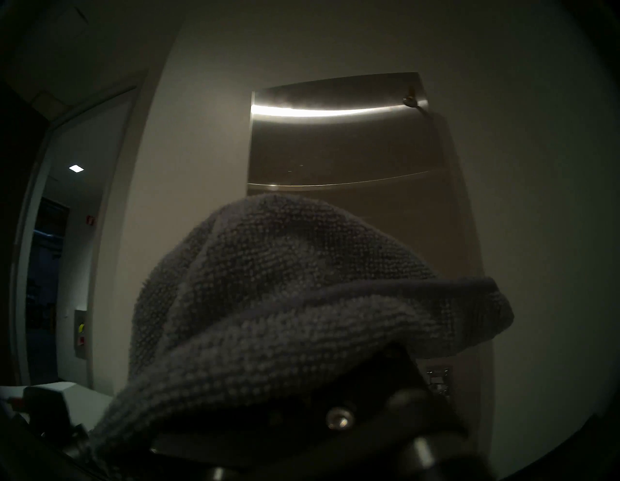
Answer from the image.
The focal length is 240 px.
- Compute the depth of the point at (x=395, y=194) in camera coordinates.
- About 12.7 inches.
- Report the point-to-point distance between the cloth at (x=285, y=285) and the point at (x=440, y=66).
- About 23.6 inches.
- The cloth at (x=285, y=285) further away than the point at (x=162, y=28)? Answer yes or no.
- No.
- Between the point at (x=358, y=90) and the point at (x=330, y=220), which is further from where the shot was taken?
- The point at (x=358, y=90).
